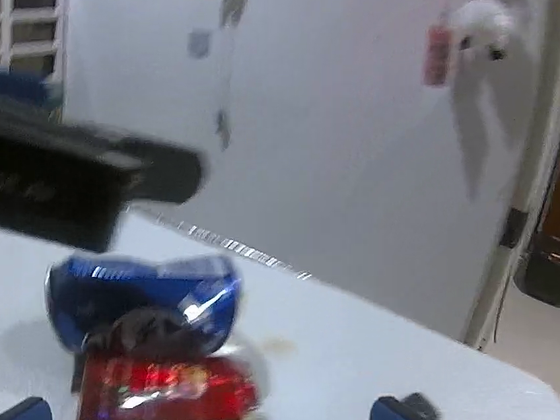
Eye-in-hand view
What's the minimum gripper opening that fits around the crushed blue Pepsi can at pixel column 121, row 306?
Approx. 4.9 centimetres
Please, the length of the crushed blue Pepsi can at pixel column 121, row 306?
Approx. 10.2 centimetres
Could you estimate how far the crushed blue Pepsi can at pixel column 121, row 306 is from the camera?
Approx. 25.2 centimetres
